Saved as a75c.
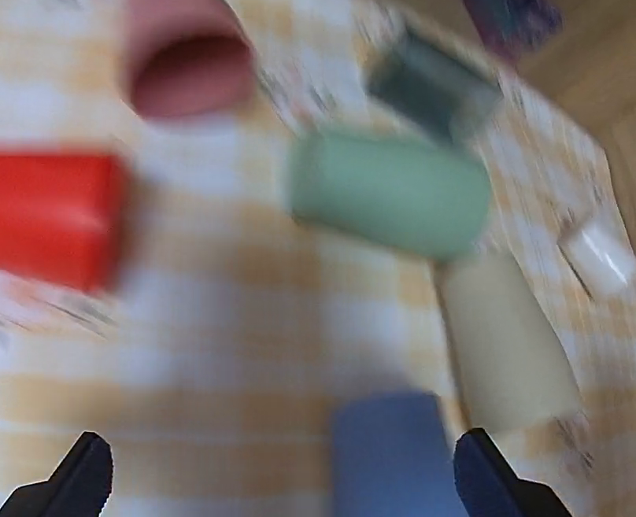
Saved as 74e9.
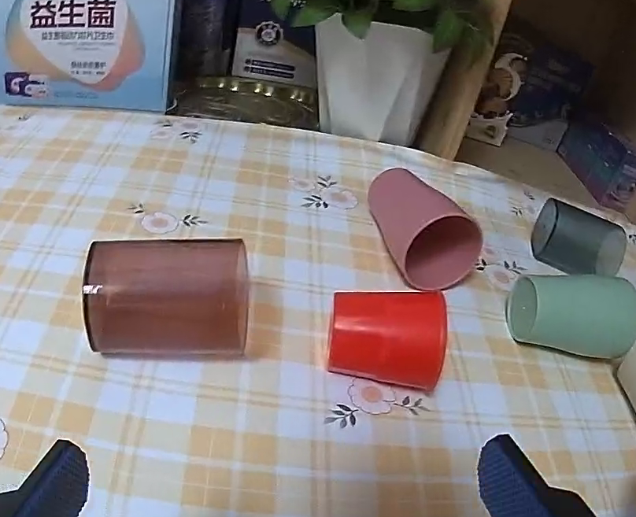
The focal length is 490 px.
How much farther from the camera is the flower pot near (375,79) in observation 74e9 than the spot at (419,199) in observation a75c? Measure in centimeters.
26.7 cm.
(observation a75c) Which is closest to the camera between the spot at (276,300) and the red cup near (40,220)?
The red cup near (40,220).
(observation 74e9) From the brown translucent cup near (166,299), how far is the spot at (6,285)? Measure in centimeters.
14.8 cm.
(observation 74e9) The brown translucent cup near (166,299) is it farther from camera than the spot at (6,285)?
No.
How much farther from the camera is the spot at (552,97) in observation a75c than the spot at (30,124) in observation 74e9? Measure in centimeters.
11.7 cm.
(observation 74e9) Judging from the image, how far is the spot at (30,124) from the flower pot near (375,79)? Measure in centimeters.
40.2 cm.
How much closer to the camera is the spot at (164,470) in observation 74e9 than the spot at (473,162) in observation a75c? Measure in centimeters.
4.6 cm.
